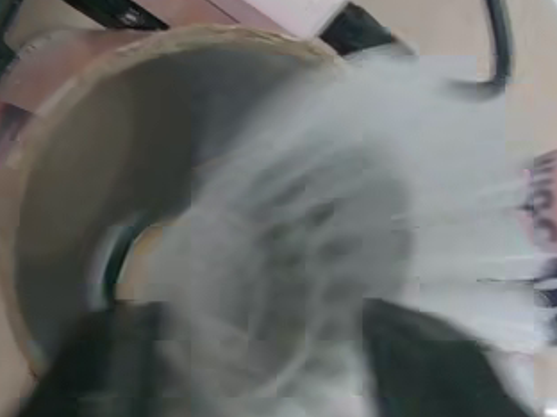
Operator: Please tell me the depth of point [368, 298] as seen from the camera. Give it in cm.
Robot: Estimated at 11.1 centimeters.
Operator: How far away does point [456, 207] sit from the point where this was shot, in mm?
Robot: It's roughly 117 millimeters from the lens.
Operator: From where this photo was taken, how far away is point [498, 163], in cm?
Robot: About 12.1 centimeters from the camera.
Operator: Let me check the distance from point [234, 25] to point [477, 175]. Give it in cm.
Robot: That's roughly 5.7 centimeters.
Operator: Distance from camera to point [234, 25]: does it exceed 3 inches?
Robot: Yep
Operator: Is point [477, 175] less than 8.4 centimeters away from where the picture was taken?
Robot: Nope
